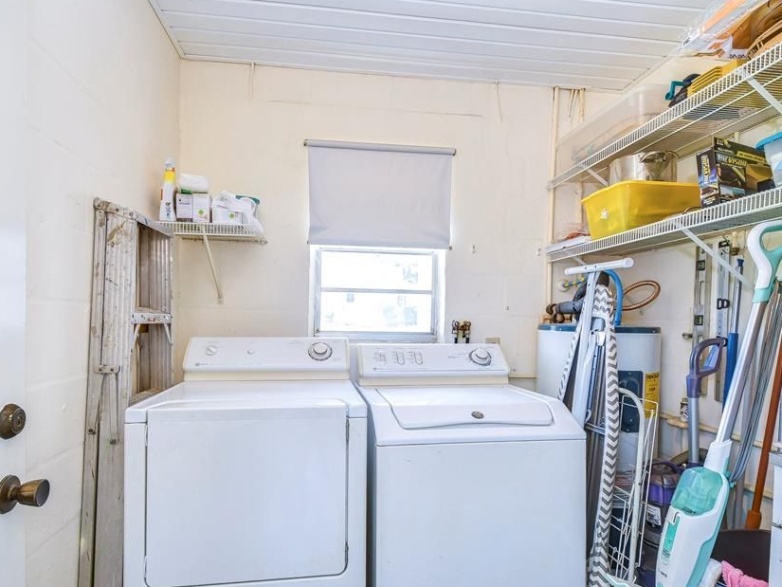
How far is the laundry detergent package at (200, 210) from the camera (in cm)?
179.4
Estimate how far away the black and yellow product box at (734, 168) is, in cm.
136.0
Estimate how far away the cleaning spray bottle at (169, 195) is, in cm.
175.4
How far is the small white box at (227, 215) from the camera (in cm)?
182.3
